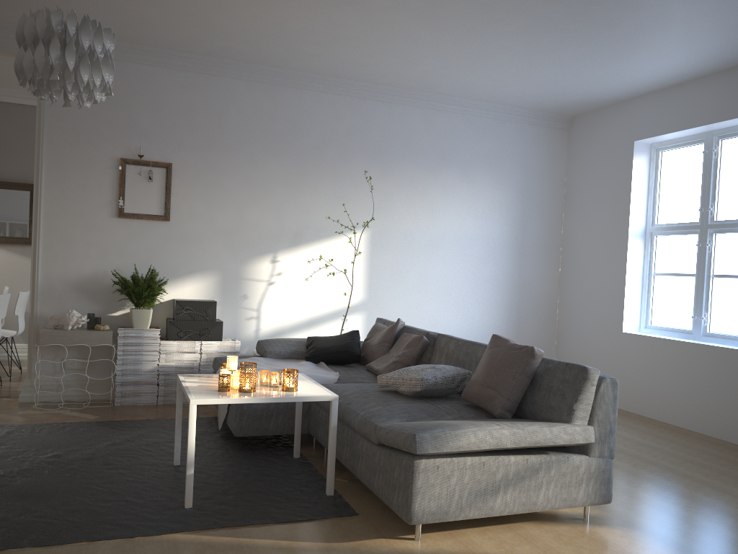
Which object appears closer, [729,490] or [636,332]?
[729,490]

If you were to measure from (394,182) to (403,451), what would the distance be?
141 inches

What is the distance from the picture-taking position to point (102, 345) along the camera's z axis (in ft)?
16.6

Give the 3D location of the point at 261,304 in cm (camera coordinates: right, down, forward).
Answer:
(-92, 15, 550)

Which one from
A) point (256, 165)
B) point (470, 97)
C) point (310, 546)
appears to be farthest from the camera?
point (470, 97)

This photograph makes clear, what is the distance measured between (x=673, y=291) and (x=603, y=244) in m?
0.78

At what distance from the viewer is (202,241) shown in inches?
208

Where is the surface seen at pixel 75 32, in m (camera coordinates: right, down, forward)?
(-1.10, -0.96, 2.40)

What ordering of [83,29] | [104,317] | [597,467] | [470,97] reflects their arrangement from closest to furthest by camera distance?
[83,29]
[597,467]
[104,317]
[470,97]

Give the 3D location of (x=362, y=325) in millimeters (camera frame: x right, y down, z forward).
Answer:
(-56, 352, 5844)

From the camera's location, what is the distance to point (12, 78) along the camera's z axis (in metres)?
6.13

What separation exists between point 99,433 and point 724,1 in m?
4.58

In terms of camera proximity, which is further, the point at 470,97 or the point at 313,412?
the point at 470,97

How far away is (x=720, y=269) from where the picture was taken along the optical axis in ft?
16.9

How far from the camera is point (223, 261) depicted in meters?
5.37

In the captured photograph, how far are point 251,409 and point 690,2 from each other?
353 cm

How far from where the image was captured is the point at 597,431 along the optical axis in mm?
2957

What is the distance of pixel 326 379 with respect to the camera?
13.3ft

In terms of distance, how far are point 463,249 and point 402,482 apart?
149 inches

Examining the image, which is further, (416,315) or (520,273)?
(520,273)

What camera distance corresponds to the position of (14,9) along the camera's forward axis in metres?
4.36

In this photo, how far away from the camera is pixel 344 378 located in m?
4.18

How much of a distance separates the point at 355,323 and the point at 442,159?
177 cm
